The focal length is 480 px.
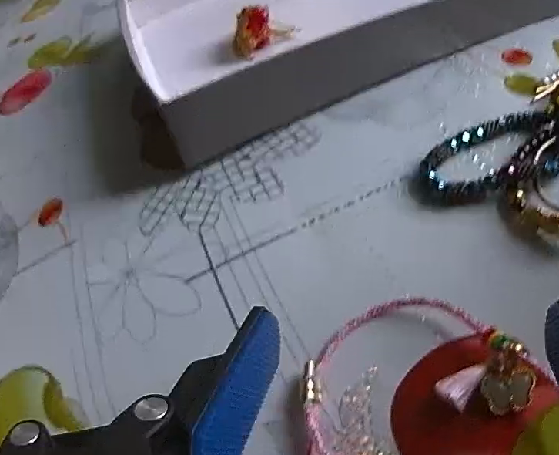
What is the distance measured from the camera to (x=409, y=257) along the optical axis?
0.532 ft

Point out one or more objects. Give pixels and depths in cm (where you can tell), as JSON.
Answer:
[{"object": "pink cord bracelet", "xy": [414, 422]}, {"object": "tabletop", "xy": [260, 237], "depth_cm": 18.4}]

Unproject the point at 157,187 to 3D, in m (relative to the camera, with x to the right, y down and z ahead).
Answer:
(-0.058, -0.018, 0.216)

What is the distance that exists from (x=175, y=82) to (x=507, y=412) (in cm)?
23.7

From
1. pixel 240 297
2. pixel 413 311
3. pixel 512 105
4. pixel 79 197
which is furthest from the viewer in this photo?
pixel 79 197

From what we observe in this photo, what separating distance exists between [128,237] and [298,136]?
8.9 cm

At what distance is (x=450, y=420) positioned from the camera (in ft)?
0.409

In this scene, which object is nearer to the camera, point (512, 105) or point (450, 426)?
point (450, 426)

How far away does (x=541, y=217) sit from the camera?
0.150m

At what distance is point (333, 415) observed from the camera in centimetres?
13.6

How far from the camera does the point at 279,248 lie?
179 mm

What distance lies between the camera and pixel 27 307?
0.192 metres

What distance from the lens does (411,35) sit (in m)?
0.209

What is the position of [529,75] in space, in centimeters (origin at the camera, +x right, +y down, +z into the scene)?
(12.5, -7.8, 20.9)

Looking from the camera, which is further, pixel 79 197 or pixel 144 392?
pixel 79 197

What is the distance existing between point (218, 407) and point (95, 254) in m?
0.136

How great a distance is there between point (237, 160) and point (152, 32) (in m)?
0.171

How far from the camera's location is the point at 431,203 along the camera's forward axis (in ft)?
0.572
